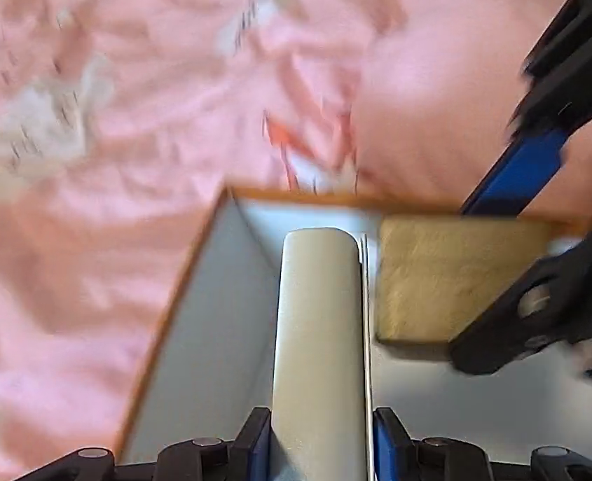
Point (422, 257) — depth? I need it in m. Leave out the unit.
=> 0.154
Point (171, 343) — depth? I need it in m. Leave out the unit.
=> 0.237
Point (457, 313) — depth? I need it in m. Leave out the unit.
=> 0.147
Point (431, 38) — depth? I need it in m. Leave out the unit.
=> 0.302
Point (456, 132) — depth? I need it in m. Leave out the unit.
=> 0.283
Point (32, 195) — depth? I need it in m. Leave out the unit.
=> 0.434
